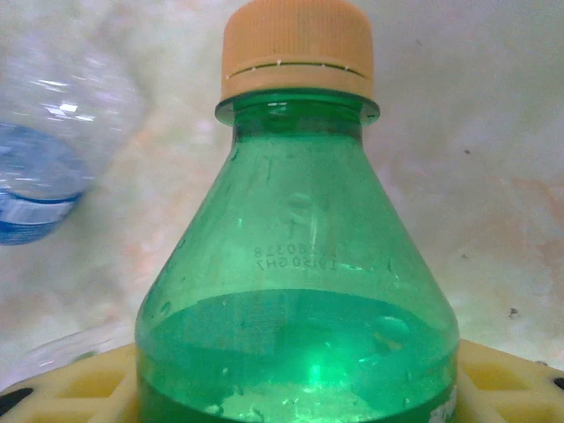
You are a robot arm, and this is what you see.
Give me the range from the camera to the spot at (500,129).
4.6 inches
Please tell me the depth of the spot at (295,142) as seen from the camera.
2.4 inches
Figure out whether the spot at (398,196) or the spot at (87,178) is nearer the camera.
The spot at (398,196)
